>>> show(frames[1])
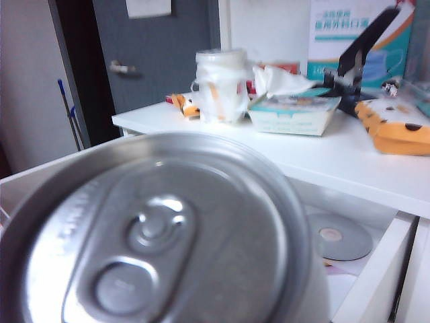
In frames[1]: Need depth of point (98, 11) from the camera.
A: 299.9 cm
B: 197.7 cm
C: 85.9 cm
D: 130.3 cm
D: 130.3 cm
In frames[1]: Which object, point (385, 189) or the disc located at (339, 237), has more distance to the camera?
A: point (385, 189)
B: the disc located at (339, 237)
B: the disc located at (339, 237)
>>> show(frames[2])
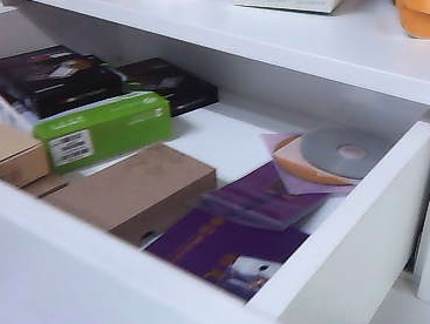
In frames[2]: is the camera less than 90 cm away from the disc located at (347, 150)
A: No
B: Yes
B: Yes
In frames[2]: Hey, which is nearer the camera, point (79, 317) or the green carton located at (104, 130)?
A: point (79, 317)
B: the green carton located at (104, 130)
A: point (79, 317)
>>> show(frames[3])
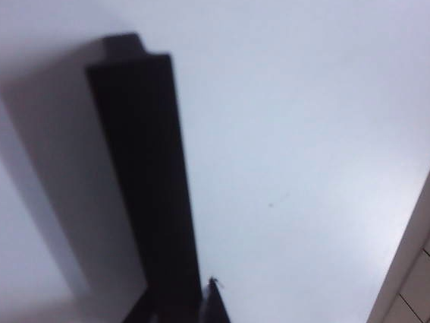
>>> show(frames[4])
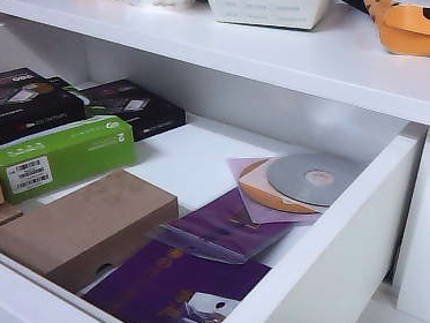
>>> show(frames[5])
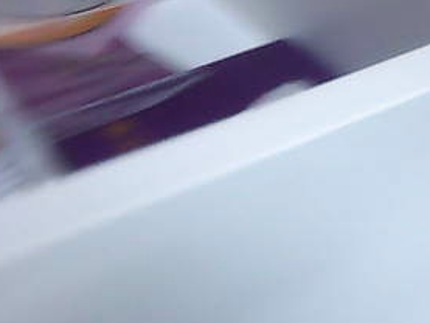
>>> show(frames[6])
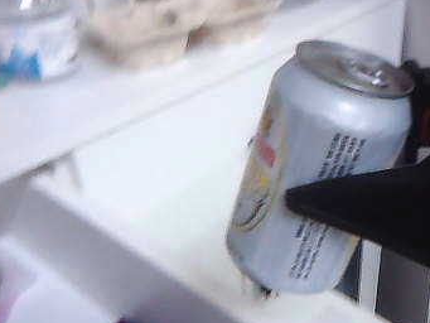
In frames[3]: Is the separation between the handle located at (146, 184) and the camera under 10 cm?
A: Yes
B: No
A: Yes
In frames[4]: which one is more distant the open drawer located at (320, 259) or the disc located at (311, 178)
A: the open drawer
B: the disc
B: the disc
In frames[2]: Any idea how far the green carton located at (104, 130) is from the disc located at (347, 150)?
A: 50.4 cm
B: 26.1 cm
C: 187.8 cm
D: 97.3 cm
B: 26.1 cm
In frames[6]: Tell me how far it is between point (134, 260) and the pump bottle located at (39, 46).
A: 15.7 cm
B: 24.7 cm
B: 24.7 cm
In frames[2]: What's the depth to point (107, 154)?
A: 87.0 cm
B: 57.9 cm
B: 57.9 cm
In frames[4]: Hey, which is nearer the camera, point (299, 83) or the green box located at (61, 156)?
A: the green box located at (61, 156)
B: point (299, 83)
B: point (299, 83)
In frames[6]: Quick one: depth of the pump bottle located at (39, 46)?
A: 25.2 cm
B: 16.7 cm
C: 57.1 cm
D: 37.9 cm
C: 57.1 cm
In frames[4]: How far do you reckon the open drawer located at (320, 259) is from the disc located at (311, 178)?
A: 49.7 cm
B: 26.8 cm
B: 26.8 cm
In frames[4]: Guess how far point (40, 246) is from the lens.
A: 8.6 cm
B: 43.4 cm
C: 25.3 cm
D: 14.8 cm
B: 43.4 cm
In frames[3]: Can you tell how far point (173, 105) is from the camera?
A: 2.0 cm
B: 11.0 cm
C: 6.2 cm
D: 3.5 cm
C: 6.2 cm
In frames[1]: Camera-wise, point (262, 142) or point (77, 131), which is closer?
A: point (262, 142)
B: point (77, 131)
A: point (262, 142)
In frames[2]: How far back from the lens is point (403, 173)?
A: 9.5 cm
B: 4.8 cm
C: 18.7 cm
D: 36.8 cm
D: 36.8 cm
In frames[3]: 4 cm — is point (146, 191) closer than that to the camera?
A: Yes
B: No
B: No
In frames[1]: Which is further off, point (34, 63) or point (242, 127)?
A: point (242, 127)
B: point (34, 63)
B: point (34, 63)
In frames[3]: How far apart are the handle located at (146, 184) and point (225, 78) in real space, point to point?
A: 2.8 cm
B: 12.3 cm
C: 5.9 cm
A: 2.8 cm
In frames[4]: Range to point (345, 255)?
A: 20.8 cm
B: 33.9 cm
B: 33.9 cm
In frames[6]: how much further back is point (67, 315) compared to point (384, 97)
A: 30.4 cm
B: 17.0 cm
A: 30.4 cm
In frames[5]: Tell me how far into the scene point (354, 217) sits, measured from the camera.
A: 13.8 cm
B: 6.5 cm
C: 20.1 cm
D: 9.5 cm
C: 20.1 cm
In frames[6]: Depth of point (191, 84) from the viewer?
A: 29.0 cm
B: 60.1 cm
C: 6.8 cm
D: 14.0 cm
B: 60.1 cm
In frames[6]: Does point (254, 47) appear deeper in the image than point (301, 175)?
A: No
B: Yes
B: Yes
